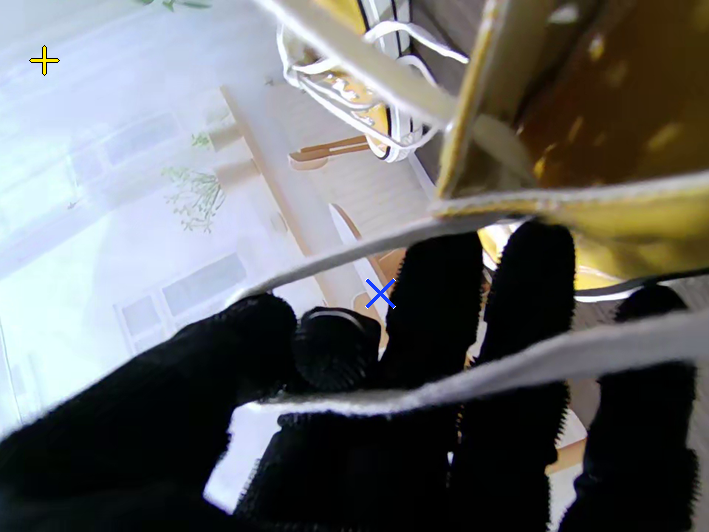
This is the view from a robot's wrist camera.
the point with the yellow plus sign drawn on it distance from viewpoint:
59 cm.
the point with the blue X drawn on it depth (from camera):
42 cm.
